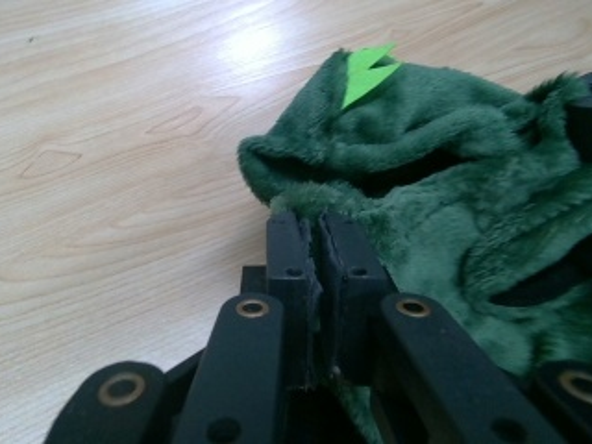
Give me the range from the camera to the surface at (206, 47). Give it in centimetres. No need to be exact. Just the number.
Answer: 27
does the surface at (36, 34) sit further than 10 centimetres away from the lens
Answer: yes
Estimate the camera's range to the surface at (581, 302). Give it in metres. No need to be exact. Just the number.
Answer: 0.15
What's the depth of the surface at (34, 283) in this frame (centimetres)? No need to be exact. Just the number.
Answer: 17
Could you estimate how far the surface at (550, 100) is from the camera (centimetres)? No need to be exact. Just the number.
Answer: 15
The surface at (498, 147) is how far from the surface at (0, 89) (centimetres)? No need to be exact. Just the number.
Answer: 26
